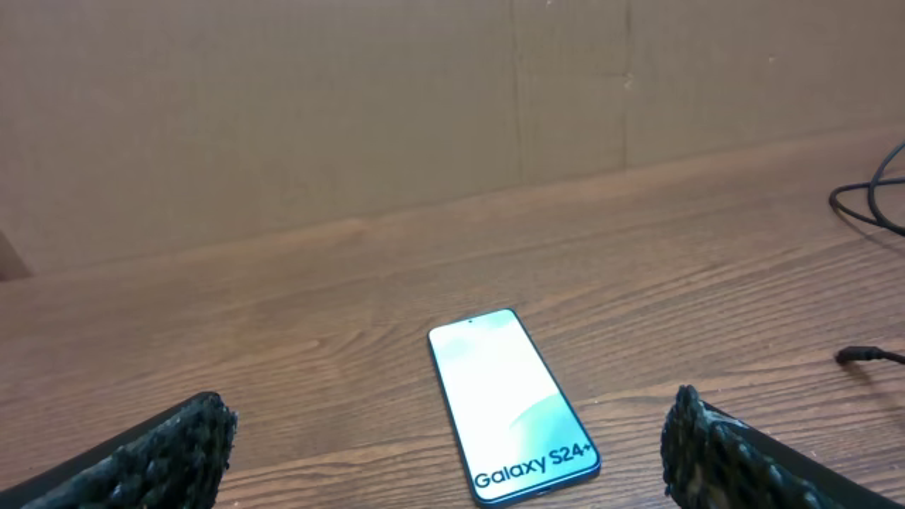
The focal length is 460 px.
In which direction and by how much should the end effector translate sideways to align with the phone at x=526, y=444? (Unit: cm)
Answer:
right 4.5
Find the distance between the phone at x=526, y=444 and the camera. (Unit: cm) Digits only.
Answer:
27.5
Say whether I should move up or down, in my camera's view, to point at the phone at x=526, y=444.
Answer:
down
